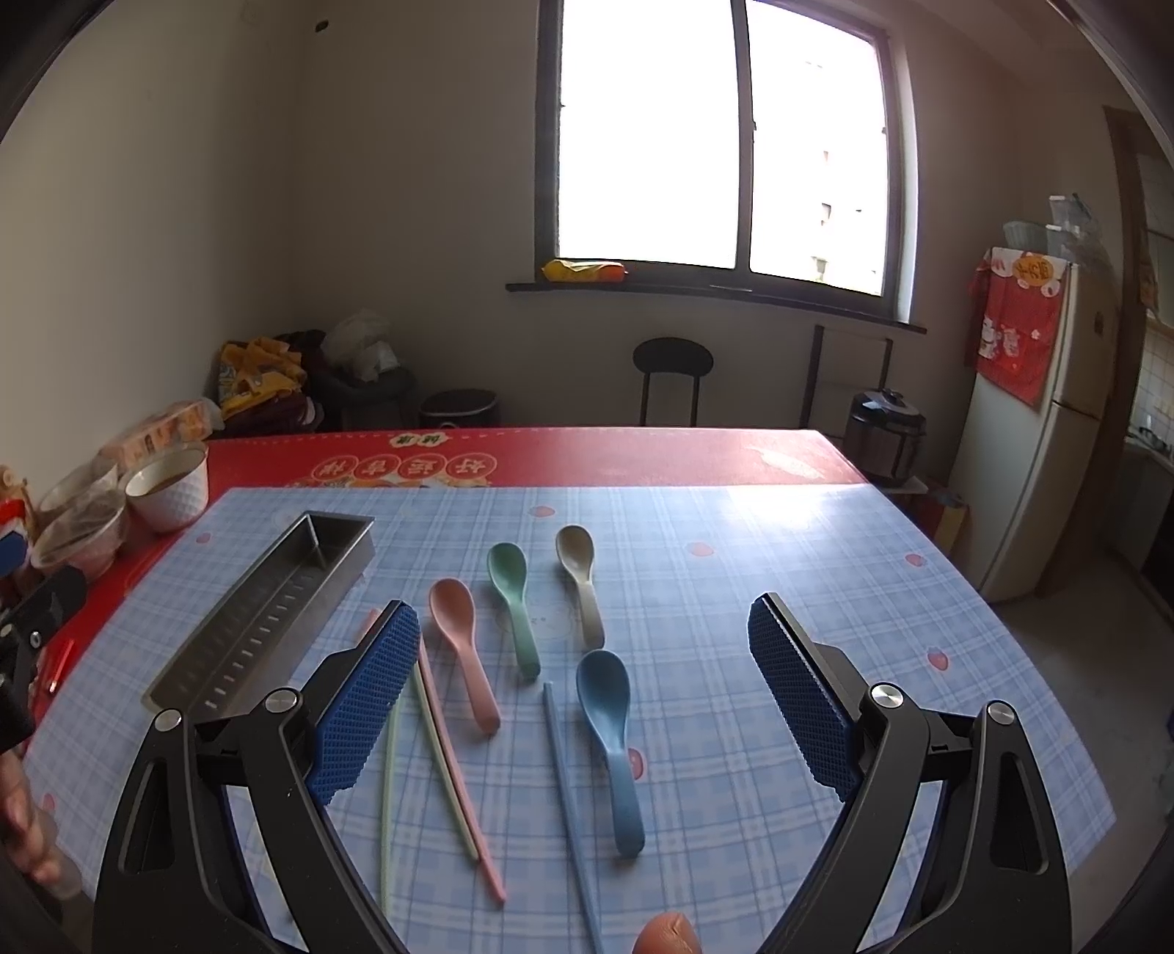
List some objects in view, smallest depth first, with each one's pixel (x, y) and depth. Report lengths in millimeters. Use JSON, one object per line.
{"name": "blue spoon", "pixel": [603, 681], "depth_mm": 294}
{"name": "metal tray", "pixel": [252, 643], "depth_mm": 311}
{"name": "pink spoon", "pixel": [450, 602], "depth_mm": 362}
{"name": "green spoon", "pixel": [506, 562], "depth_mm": 412}
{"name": "beige spoon", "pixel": [574, 546], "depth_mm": 437}
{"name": "pressure cooker", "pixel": [884, 434], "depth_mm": 1130}
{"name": "black chair", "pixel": [668, 354], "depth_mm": 1317}

